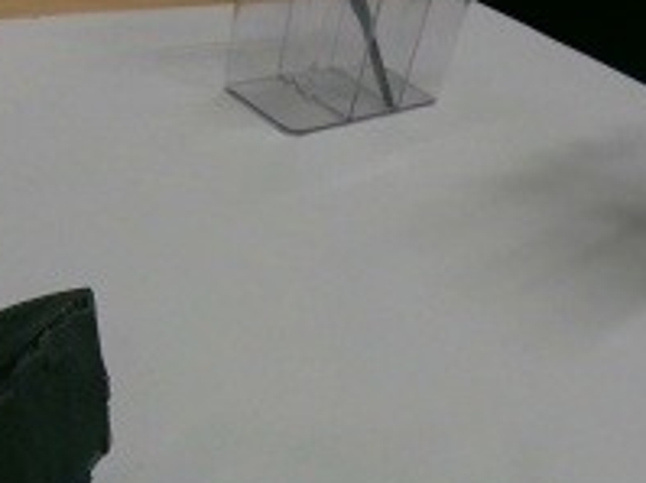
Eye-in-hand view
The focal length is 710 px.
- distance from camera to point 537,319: 28.3 centimetres.
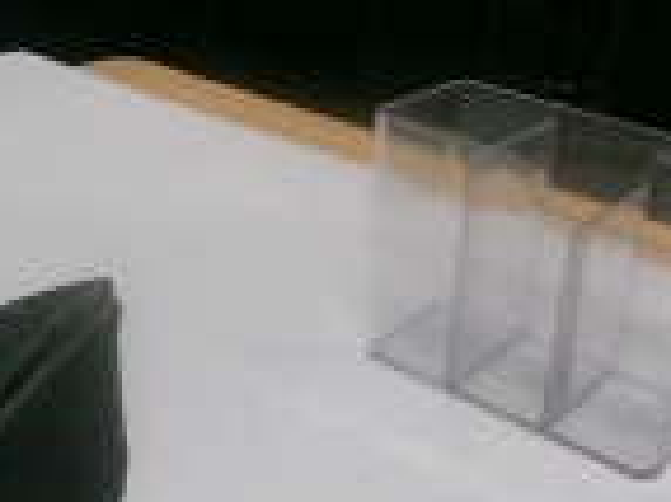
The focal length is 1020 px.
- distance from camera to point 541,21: 171.0 centimetres.
